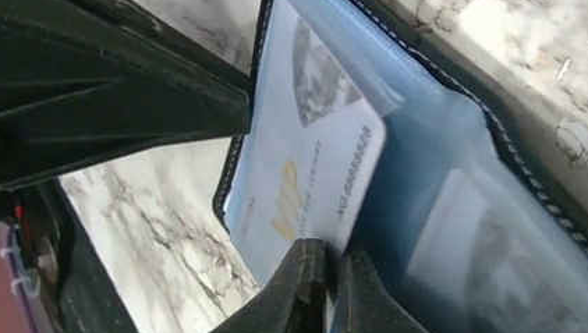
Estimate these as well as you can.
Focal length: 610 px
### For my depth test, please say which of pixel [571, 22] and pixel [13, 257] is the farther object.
pixel [13, 257]

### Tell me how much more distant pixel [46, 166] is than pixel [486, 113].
0.064 m

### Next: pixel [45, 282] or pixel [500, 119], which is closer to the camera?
pixel [500, 119]

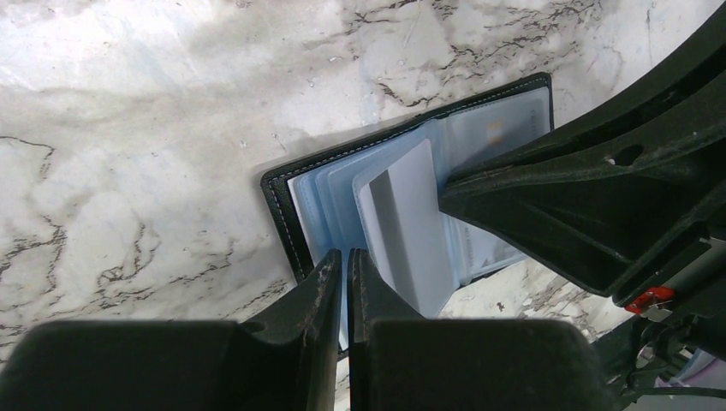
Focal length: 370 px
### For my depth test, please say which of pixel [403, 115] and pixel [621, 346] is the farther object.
pixel [621, 346]

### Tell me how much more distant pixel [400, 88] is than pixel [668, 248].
0.035 m

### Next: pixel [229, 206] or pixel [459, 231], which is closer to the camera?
pixel [229, 206]

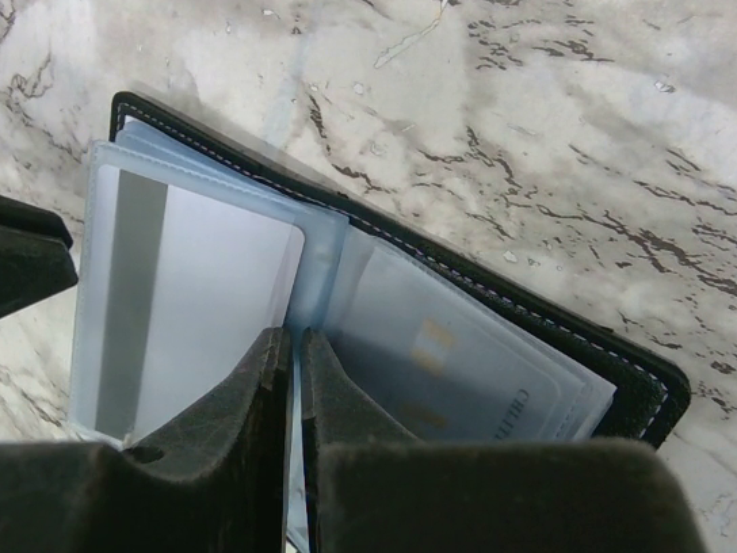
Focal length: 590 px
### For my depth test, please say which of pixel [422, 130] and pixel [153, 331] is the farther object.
pixel [153, 331]

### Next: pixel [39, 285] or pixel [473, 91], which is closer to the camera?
pixel [473, 91]

